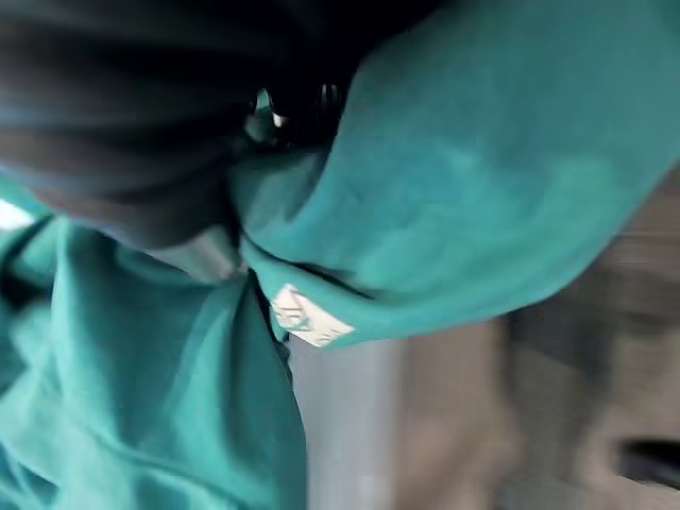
Q1. What's the distance from my viewpoint to the point at <359, 233>? Give it in centimeters.
A1. 6.4

Q2. Judging by depth only, is the point at <234, 162> nearer to the viewer than the point at <592, 23>?
A2. no

Q3. The point at <108, 209> is how far from the camera? Give it in centimeters.
A3. 6.4

